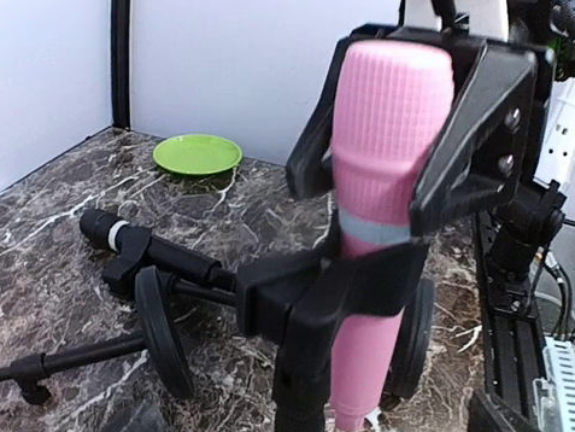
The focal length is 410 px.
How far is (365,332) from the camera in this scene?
7.33 inches

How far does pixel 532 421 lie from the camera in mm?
322

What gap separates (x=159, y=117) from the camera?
2.738 ft

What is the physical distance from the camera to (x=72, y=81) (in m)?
0.678

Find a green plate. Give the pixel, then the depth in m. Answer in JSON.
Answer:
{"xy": [198, 152], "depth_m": 0.708}

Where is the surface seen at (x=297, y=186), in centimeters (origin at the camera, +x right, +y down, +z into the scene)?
(0.3, -1.1, 14.9)

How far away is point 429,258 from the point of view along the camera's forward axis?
538mm

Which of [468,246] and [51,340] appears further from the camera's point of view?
[468,246]

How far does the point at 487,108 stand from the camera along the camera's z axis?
0.123 metres

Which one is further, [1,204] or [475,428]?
[1,204]

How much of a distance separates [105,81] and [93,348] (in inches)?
25.43

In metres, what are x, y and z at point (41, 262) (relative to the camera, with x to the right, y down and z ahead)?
(-0.299, 0.058, 0.441)

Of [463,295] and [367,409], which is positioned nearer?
[367,409]

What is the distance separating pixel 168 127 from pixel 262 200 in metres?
0.353

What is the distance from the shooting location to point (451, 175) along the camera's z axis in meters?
0.122

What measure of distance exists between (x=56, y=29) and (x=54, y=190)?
28.5cm

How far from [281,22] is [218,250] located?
413 mm

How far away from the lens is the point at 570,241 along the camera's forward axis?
60.3 centimetres
